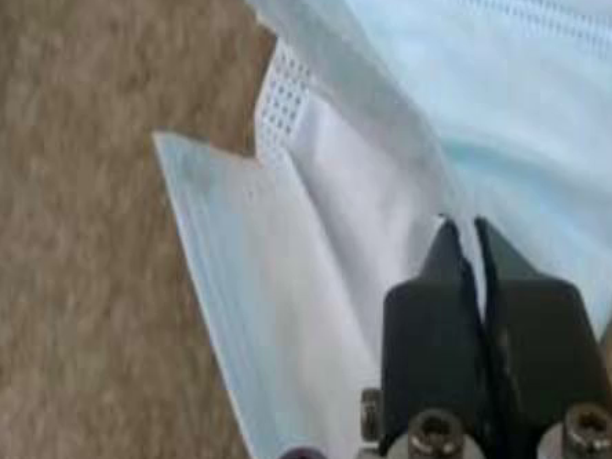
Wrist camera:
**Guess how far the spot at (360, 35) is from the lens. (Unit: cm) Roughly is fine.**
I'd estimate 16 cm.

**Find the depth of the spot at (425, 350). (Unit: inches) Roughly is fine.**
About 4 in.

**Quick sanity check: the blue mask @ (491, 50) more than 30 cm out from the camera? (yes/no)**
No

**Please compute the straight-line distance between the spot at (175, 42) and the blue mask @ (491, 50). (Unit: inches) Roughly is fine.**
roughly 3 in

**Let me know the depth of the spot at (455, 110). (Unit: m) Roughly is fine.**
Approximately 0.15 m.

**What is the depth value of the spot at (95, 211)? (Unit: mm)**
166 mm.

